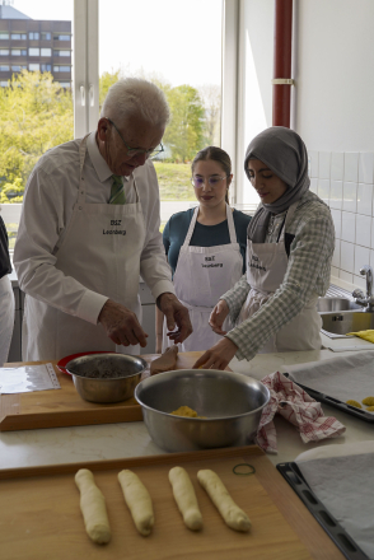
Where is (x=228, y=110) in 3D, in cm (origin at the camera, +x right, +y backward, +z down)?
(29, -434, -120)

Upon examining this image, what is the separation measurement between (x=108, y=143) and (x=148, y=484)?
1037 millimetres

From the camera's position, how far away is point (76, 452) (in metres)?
1.30

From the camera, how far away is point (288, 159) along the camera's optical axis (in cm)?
189

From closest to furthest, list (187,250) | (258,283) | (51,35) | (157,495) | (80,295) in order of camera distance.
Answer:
(157,495) < (80,295) < (258,283) < (187,250) < (51,35)

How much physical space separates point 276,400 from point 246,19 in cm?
333

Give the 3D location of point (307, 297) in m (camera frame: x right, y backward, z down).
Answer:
(0.34, -1.78, 0.05)

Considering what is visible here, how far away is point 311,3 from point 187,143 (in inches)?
53.4

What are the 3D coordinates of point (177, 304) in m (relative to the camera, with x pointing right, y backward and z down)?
(-0.03, -1.92, 0.08)

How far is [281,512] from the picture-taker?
1.09 meters

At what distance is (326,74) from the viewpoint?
10.2ft

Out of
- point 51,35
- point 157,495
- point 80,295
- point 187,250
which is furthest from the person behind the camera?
point 51,35

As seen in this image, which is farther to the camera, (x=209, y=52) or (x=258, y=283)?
(x=209, y=52)

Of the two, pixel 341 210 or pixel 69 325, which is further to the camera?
pixel 341 210

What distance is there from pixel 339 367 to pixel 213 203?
1.24m

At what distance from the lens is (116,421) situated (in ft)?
4.74

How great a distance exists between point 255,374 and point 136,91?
853mm

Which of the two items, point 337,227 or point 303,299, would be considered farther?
point 337,227

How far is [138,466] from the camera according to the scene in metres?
1.23

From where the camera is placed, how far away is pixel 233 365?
180 centimetres

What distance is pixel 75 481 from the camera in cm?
117

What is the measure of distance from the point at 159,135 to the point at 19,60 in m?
2.54

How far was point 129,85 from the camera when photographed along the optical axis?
1728mm
